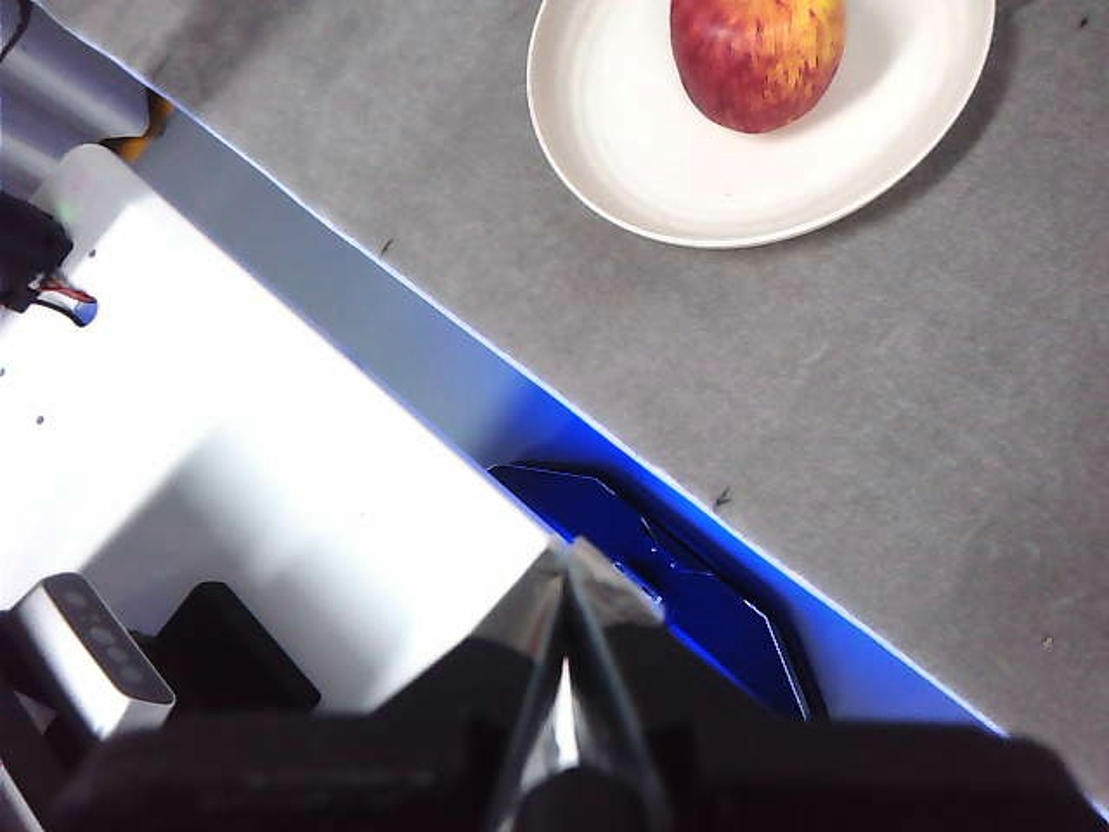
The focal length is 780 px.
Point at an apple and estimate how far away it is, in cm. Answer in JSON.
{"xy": [758, 58], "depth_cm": 30.1}
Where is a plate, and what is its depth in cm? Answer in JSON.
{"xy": [642, 141], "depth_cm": 37.4}
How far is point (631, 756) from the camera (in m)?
0.079
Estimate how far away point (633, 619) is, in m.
0.102
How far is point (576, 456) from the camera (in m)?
1.135
